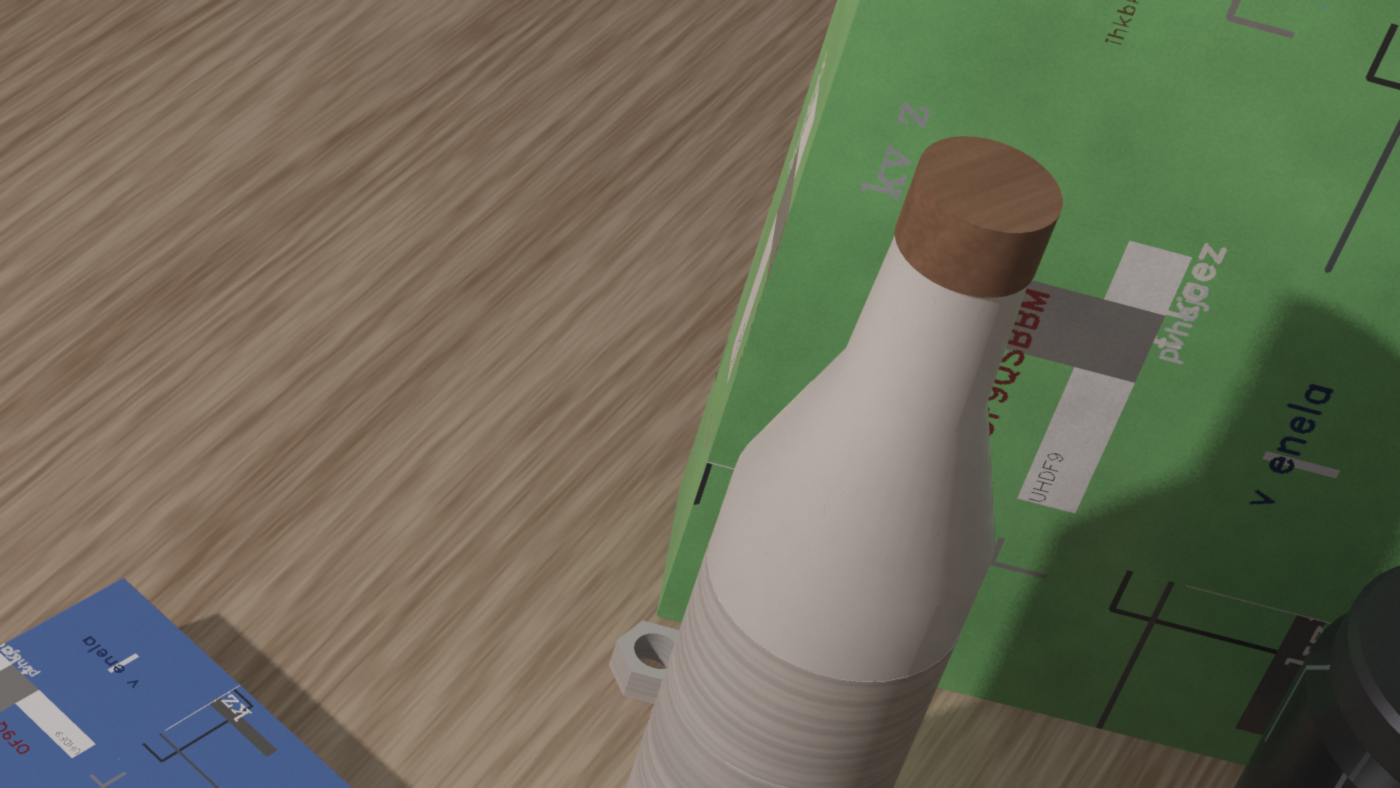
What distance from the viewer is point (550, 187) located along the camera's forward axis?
91.1 cm

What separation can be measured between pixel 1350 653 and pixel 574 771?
0.663ft

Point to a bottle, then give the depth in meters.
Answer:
(861, 509), 0.598 meters

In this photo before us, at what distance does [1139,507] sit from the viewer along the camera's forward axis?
73.6 centimetres

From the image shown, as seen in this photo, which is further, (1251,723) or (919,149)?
(1251,723)

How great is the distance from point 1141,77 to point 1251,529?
0.14 metres

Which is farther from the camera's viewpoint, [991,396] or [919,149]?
[991,396]

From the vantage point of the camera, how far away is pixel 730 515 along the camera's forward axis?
0.62 meters

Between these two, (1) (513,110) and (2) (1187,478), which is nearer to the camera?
(2) (1187,478)

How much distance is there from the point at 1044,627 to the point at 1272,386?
10.2cm

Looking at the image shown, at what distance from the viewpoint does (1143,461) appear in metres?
0.73

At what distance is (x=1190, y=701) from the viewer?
2.558 feet

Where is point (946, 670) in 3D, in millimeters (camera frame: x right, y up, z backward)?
(68, -76, -783)

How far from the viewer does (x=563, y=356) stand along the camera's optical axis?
85.3 cm

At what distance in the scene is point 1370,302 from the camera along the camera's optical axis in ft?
2.25

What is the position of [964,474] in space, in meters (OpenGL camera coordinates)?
(0.056, -0.017, -0.601)

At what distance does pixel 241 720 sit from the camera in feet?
2.25

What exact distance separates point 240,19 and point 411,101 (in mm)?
65
